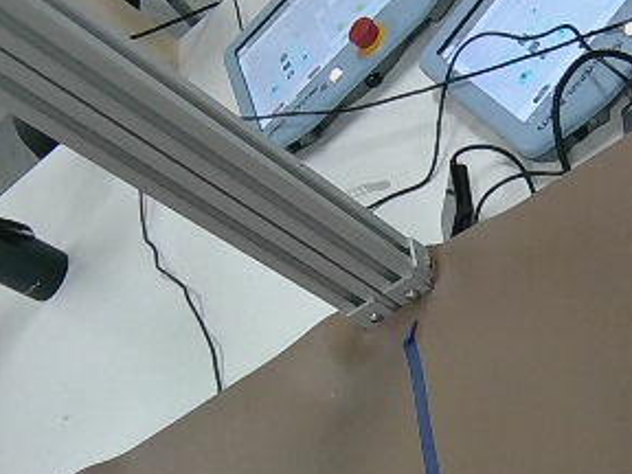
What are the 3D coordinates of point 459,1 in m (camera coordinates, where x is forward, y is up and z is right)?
(0.987, 0.225, 0.138)

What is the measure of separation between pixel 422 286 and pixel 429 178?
251 mm

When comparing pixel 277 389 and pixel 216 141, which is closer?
pixel 216 141

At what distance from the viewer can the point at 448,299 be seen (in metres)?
0.66

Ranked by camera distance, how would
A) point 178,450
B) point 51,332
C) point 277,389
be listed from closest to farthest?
point 277,389 → point 178,450 → point 51,332

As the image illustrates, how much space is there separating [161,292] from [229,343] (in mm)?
165

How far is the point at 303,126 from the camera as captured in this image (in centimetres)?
103.9

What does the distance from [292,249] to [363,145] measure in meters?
0.38

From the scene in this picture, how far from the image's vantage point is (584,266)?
1.951ft

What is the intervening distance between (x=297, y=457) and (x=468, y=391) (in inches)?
5.83

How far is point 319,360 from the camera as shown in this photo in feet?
2.39

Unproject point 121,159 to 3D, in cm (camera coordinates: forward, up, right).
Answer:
(57.4, 4.1, -10.3)

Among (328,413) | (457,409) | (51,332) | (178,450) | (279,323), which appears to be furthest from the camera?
(51,332)

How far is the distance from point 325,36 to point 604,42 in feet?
1.24

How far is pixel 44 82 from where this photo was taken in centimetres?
53.5

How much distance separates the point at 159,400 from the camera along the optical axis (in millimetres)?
1052

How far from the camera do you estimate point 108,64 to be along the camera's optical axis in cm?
53.2

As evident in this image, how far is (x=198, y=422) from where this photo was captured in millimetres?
800

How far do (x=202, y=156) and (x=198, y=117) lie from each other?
0.03 meters

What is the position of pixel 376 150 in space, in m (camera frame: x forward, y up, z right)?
(0.979, 0.082, 0.058)

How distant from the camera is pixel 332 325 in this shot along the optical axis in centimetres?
73.1

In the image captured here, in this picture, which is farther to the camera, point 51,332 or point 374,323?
point 51,332

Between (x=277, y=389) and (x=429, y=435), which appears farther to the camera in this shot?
(x=277, y=389)
